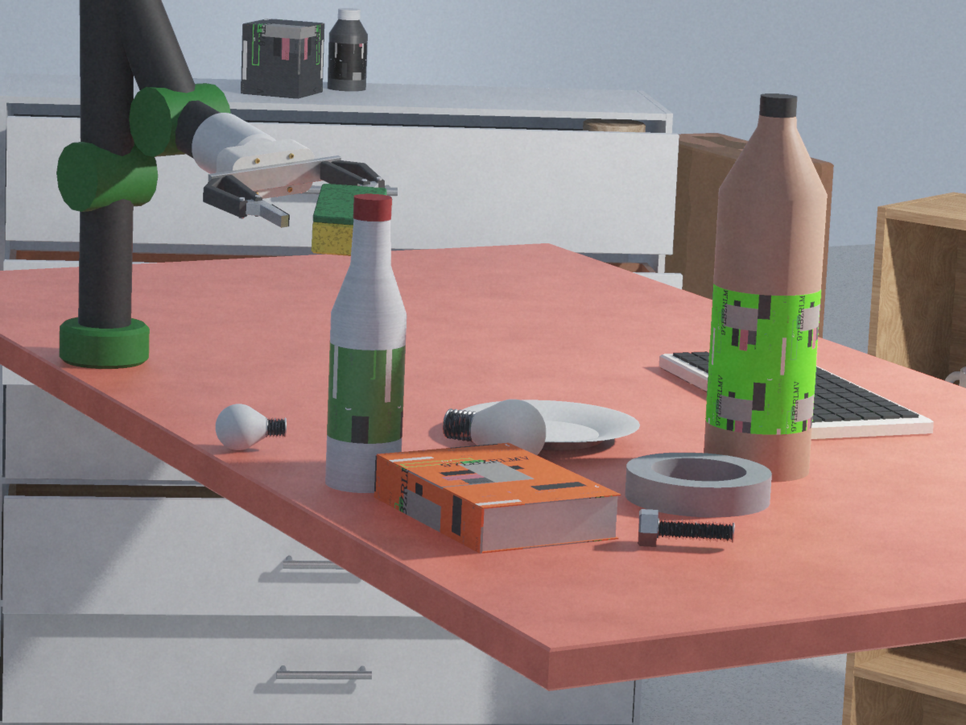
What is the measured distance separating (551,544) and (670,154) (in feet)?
5.645

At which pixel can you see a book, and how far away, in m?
(496, 497), 2.362 m

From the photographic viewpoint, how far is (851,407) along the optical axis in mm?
2800

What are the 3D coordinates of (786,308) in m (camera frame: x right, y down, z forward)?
(0.245, -0.044, 2.559)

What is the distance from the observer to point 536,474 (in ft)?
7.998

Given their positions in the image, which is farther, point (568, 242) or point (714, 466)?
point (568, 242)

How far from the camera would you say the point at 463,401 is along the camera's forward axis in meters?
2.834

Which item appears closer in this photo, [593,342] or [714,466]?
[714,466]

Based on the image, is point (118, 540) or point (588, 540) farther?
point (118, 540)

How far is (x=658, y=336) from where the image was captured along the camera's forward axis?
3.160m

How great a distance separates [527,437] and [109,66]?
0.570m

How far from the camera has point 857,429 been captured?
9.031ft

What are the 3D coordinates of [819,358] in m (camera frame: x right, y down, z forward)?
(0.328, -0.004, 3.085)

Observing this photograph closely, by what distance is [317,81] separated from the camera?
4185mm

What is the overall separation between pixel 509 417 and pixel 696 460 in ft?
0.512

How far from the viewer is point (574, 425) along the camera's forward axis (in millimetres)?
2741

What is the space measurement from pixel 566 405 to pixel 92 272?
0.463 m

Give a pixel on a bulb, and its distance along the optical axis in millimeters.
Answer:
[498,425], 2582 millimeters

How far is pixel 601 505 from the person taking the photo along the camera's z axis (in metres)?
2.383
